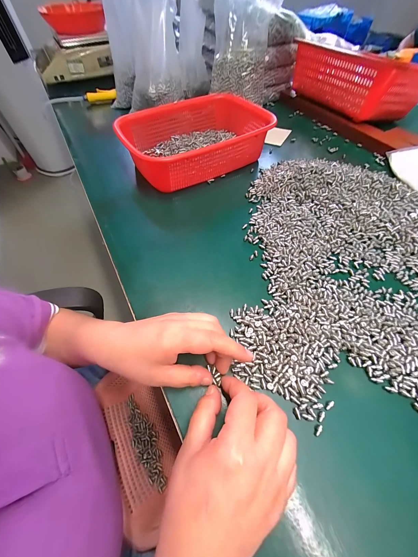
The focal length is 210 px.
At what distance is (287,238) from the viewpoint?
330mm

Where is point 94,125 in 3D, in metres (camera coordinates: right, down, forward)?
(-0.442, -0.586, 0.827)

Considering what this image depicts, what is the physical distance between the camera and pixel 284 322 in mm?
247

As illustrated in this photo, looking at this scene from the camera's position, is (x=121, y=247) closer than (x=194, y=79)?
Yes

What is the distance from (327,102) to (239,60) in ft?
0.77

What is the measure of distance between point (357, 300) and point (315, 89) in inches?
23.28

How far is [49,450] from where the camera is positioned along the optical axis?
0.592 ft

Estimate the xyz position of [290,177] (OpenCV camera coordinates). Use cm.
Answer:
(15.0, -18.6, 40.4)

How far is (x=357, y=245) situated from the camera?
1.070 feet

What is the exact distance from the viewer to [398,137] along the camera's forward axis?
1.587 feet

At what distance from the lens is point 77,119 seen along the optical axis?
0.81 meters

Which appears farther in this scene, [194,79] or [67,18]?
[67,18]

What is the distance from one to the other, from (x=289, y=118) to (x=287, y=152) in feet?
0.53

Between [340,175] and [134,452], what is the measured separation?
58.7 cm

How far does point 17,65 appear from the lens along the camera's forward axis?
1580 millimetres

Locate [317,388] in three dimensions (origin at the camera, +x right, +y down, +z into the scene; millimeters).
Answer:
(109, 111, 215)

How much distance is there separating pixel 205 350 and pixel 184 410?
70 millimetres

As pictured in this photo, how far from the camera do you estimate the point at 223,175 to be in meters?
0.44

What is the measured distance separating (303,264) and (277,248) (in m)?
0.04

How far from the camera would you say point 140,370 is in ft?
0.63

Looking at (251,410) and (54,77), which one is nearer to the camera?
(251,410)

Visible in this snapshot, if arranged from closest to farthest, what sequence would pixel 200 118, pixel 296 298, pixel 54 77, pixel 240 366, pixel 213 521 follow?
1. pixel 213 521
2. pixel 240 366
3. pixel 296 298
4. pixel 200 118
5. pixel 54 77

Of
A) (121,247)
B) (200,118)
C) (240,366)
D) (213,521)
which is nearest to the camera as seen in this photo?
(213,521)
